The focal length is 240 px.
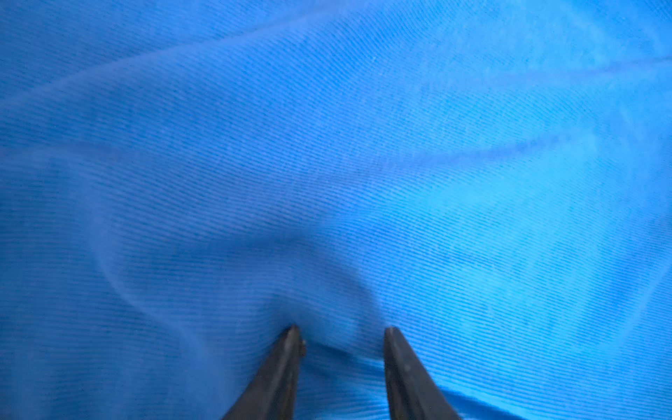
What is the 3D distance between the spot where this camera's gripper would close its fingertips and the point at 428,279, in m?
0.046

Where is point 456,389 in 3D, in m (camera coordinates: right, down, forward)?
(0.050, 0.072, 0.100)

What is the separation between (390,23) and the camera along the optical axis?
102 millimetres

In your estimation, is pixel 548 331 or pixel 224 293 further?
pixel 548 331

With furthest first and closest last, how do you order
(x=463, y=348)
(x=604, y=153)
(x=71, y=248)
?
(x=604, y=153) → (x=463, y=348) → (x=71, y=248)

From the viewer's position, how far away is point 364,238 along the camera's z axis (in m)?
0.097

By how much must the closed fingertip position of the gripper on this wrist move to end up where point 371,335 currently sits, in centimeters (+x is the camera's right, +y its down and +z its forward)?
(1.4, -0.3, 0.1)

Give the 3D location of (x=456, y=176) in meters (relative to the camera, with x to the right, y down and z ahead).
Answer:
(0.051, -0.013, 0.103)

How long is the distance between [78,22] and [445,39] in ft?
0.466

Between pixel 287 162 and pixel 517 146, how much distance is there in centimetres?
10.8

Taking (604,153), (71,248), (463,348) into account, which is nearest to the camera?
(71,248)

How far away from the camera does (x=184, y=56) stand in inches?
3.39

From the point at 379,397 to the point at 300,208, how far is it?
77mm

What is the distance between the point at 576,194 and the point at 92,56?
0.709ft

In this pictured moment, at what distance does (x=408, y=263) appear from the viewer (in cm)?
10.1

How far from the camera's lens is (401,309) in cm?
9.9

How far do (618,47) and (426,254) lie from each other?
0.161 m

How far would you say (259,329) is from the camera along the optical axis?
0.086 metres

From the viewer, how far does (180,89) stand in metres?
0.086

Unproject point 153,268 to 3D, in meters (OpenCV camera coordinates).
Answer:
(-0.066, 0.020, 0.084)

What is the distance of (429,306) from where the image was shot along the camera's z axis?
0.334 feet

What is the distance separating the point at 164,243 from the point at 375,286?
0.080 metres

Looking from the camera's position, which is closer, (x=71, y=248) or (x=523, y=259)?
(x=71, y=248)

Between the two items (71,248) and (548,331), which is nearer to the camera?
(71,248)

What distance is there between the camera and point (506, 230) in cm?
11.1

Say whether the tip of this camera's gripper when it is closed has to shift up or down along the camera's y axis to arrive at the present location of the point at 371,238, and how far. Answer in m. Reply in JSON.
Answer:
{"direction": "up", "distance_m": 0.039}

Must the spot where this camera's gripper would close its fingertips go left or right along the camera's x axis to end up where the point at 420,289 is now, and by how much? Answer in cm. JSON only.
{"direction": "right", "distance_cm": 3.6}
